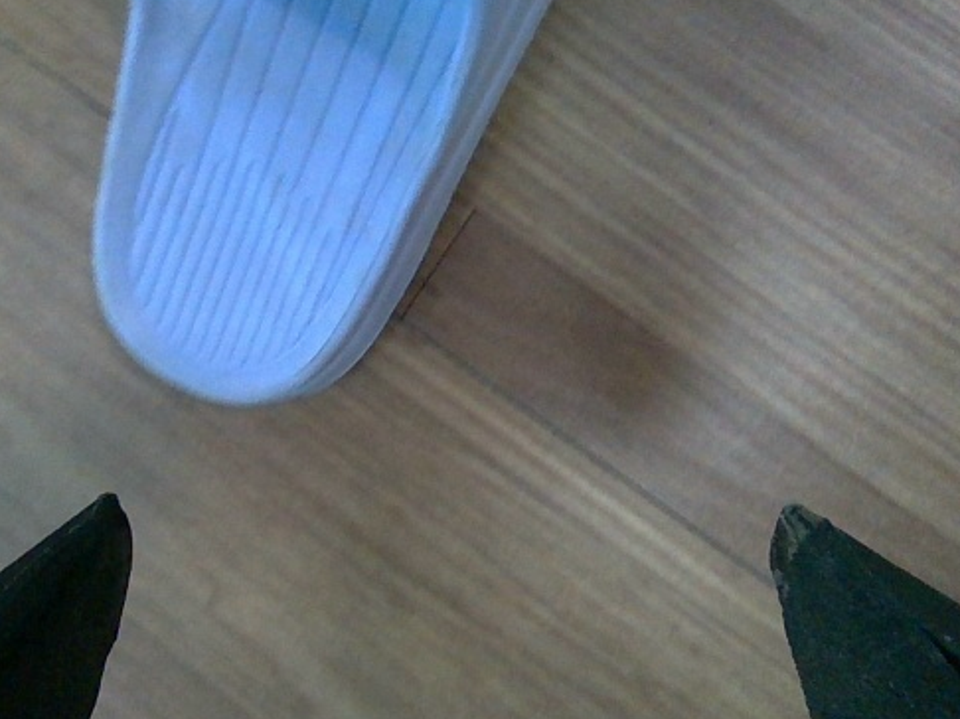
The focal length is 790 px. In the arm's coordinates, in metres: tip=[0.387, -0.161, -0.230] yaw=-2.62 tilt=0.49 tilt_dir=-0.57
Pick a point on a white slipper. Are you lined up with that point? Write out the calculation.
White slipper: at (330, 26)
Spot straight below the gripper: (499, 408)
Error right in the image ≈ -0.037 m
Error up in the image ≈ 0.086 m
Image right, in the arm's axes = (cos(yaw), sin(yaw)) = (cos(-2.62), sin(-2.62)) = (-0.867, -0.498)
Image up, in the arm's axes = (-sin(yaw), cos(yaw)) = (0.498, -0.867)
Move = error right · image right + error up · image up = -0.037 · (-0.867, -0.498) + 0.086 · (0.498, -0.867) = (0.075, -0.056) m
Target = tip + move = (0.387, -0.161) + (0.075, -0.056) = (0.462, -0.217) m
Distance to move = √(0.075² + (-0.056)²) = 0.094 m
Lined up (within 0.02 m)? 0.094 ≥ 0.02, so no
